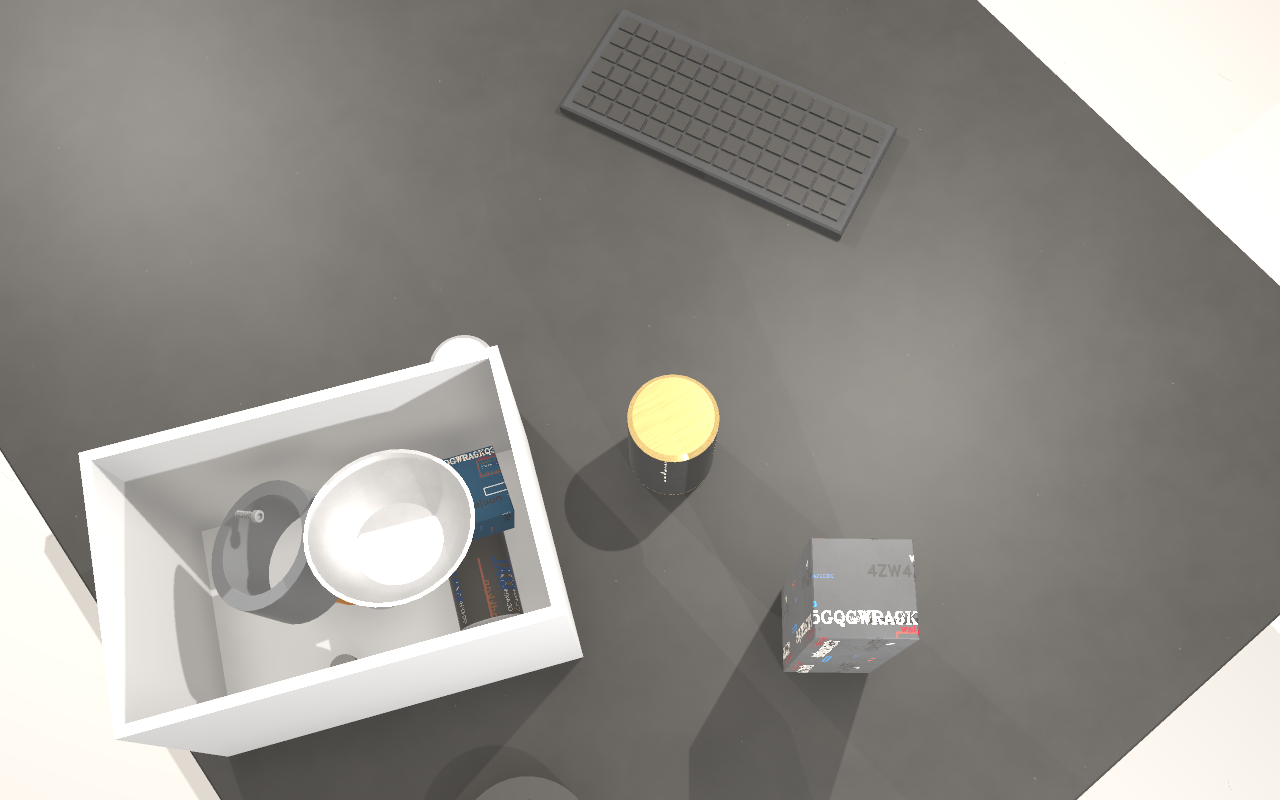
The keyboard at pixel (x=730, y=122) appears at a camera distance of 115.2 cm.
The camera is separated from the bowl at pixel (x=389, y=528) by 87.8 cm.
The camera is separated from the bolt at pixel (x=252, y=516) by 87.9 cm.
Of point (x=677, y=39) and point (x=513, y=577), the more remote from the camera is point (x=677, y=39).
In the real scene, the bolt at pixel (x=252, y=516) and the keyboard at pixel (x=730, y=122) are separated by 58.1 cm, point to point.
